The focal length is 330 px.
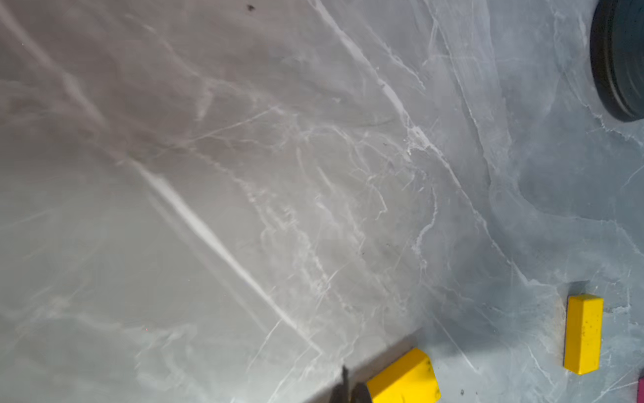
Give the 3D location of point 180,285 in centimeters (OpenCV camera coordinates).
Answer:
(-6.5, 3.7, 16.1)

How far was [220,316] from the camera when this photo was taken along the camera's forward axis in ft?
0.550

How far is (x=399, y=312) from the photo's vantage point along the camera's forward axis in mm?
205

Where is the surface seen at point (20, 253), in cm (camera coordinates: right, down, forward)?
(-11.7, 1.9, 14.1)

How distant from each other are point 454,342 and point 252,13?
22.5cm

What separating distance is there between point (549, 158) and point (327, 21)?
0.667 feet

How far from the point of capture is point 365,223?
0.196 meters

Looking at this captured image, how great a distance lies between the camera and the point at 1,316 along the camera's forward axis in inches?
5.49

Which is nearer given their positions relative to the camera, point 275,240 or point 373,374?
point 275,240

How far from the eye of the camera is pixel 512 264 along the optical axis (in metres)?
0.242

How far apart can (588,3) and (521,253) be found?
0.211m

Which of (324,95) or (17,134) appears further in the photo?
(324,95)

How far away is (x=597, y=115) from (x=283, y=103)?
0.285m

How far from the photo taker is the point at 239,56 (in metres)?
0.170

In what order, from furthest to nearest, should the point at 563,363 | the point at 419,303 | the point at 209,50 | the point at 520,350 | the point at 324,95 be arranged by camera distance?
the point at 563,363
the point at 520,350
the point at 419,303
the point at 324,95
the point at 209,50

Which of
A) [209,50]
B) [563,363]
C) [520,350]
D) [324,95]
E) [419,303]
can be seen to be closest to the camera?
[209,50]

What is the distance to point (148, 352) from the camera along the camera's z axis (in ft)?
0.515

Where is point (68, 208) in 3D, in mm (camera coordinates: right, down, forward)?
(-103, 3, 147)

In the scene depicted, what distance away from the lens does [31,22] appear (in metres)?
0.142

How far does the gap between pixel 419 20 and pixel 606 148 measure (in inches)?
8.75

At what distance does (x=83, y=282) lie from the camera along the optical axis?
0.487ft

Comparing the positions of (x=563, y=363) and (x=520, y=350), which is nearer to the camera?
(x=520, y=350)

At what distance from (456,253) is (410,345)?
0.216ft
